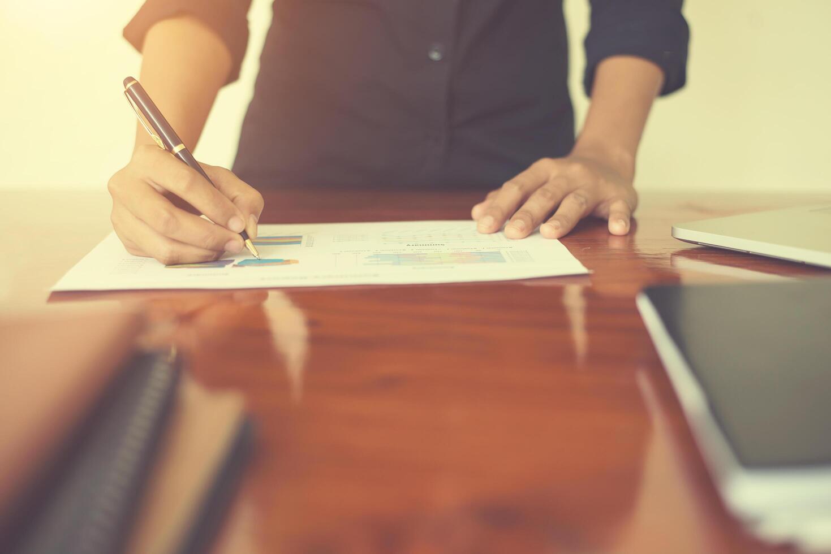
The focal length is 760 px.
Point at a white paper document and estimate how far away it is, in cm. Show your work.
Location: (335, 258)
Edge pixels: (60, 279), (568, 250)
Apparent span = sqrt((568 - 60)^2 + (279 - 250)^2) = 509 px
True span ≈ 27.5 cm
Depth = focal length * true span / apparent span = 760 * 27.5 / 509 = 41.1 cm
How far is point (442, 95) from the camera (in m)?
0.658
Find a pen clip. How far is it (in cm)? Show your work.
Location: (143, 121)
Edge pixels: (124, 91), (164, 150)
Apparent span = sqrt((164 - 124)^2 + (150 - 91)^2) = 71 px
True span ≈ 4.1 cm
Depth = focal length * true span / apparent span = 760 * 4.1 / 71 = 43.9 cm
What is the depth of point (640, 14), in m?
0.620
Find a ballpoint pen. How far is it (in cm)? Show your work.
Location: (167, 135)
Edge pixels: (124, 81), (258, 256)
Apparent span = sqrt((258 - 124)^2 + (256 - 81)^2) = 220 px
True span ≈ 12.6 cm
Depth = focal length * true span / apparent span = 760 * 12.6 / 220 = 43.5 cm
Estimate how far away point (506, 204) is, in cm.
48.1
